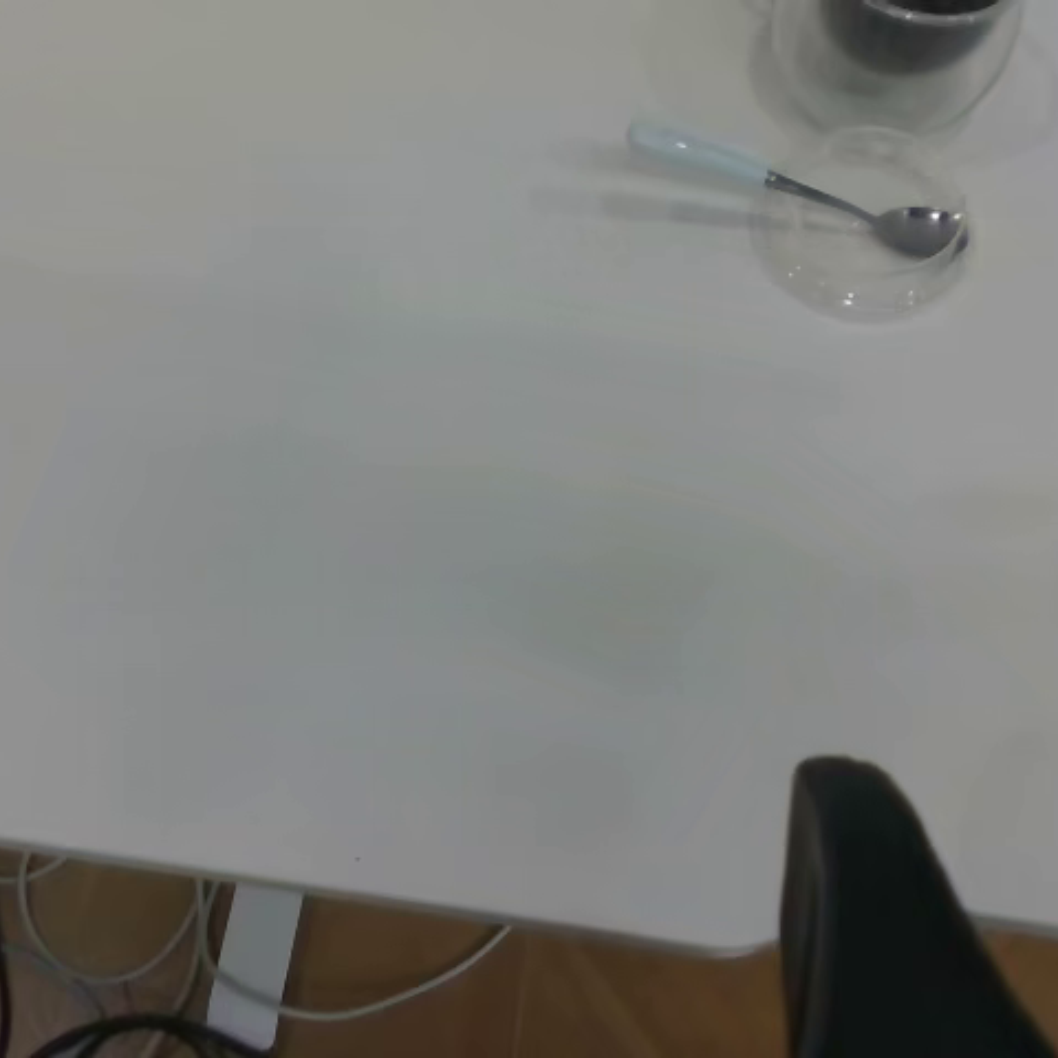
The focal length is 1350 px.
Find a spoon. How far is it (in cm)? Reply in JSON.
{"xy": [913, 230], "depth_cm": 57.2}
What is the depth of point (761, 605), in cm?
50.3
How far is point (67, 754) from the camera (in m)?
0.474
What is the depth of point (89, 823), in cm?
46.4
